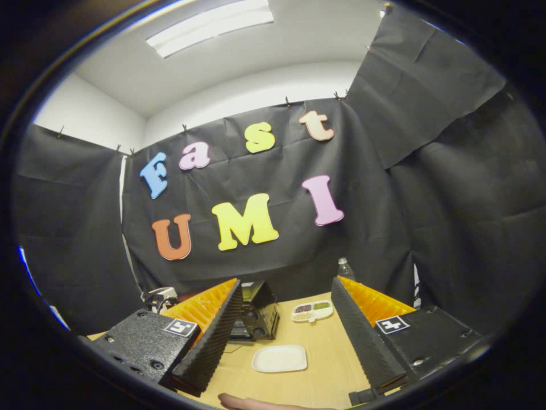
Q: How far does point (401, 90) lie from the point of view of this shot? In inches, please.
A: 22.6 in
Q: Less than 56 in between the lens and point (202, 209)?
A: Yes
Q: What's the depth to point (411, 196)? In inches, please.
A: 30.9 in
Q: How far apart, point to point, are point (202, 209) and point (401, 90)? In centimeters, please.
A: 139.9 cm
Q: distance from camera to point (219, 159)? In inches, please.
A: 46.7 in
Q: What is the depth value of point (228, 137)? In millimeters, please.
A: 1240 mm
